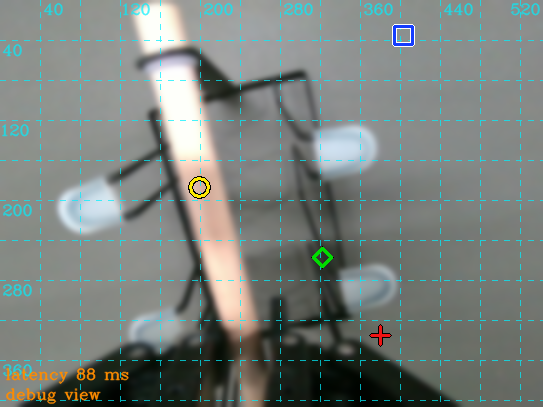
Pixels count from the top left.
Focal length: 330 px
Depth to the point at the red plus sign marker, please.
32.0cm
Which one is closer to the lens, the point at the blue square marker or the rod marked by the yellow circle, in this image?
The rod marked by the yellow circle
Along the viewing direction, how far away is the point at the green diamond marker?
30.0cm
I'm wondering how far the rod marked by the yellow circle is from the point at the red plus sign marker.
28.3cm
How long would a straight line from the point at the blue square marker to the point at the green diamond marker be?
19.6cm
